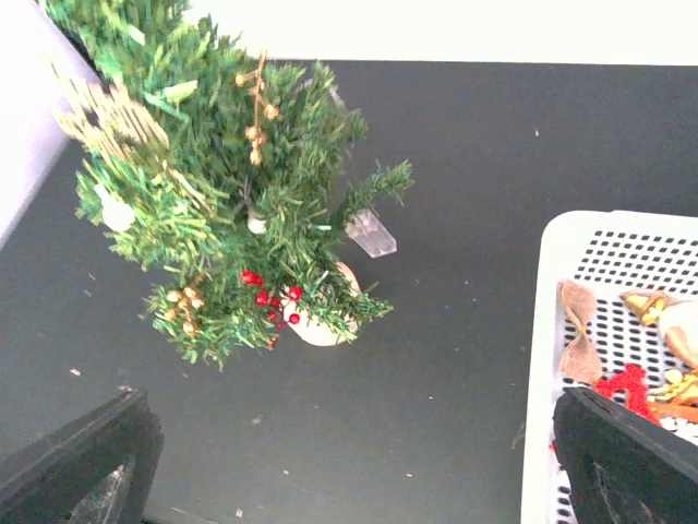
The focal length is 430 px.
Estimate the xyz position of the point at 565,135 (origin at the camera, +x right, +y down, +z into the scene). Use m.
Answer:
(0.304, -0.176, 0.583)

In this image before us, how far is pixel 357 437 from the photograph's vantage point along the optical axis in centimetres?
45.8

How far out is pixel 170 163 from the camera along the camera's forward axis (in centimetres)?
22.0

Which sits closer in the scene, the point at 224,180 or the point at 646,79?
the point at 224,180

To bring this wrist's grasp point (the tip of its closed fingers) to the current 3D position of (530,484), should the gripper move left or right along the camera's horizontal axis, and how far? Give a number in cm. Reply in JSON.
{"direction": "right", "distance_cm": 14.8}

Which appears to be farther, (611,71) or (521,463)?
(611,71)

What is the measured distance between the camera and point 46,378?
1.820 feet

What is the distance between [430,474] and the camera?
431 millimetres

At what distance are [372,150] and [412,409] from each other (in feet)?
1.21

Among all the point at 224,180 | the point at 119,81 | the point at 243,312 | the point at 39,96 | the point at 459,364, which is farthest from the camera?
the point at 39,96

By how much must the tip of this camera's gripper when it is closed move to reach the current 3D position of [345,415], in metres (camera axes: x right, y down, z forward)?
(-0.002, 0.134, 0.375)

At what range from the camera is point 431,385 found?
469 mm

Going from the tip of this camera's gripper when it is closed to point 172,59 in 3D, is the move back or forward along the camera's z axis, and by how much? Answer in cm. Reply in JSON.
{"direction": "forward", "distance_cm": 10.9}

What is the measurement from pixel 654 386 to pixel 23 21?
1.06m

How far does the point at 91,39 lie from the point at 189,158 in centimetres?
6.7

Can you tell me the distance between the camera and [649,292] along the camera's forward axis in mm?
459

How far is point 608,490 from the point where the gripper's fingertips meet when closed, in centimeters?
5.0

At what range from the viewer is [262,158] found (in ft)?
0.85

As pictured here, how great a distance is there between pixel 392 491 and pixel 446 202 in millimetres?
353

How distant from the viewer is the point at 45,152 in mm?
796

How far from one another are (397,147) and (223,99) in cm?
42.6

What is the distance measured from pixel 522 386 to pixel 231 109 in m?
0.40

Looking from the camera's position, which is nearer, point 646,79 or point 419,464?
point 419,464

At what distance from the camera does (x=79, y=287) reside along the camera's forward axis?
61.1 cm

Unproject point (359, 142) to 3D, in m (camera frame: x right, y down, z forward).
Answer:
(0.022, -0.181, 0.639)

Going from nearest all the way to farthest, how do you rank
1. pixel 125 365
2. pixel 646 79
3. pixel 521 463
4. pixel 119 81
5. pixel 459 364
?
1. pixel 119 81
2. pixel 521 463
3. pixel 459 364
4. pixel 125 365
5. pixel 646 79

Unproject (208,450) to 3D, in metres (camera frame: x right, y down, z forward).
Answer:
(-0.153, 0.211, 0.479)
